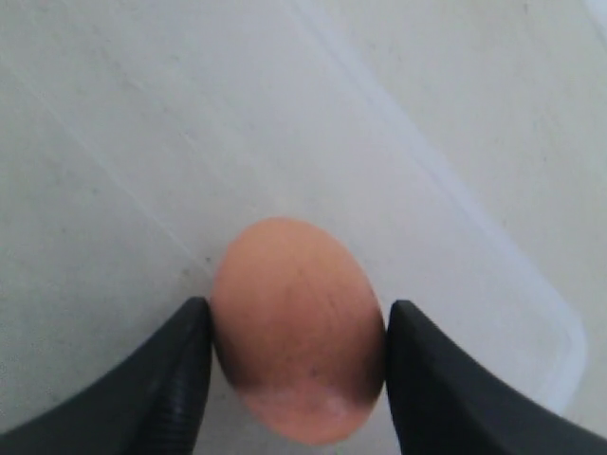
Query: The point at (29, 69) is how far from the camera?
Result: about 13.3 cm
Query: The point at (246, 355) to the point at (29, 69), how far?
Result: about 10.0 cm
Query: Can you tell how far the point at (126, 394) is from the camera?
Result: about 7.5 cm
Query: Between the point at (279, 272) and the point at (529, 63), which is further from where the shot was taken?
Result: the point at (529, 63)
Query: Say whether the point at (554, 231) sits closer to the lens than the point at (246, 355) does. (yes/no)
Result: no
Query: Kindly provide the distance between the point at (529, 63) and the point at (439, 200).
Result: about 9.6 cm
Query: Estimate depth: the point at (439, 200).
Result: about 18.4 cm
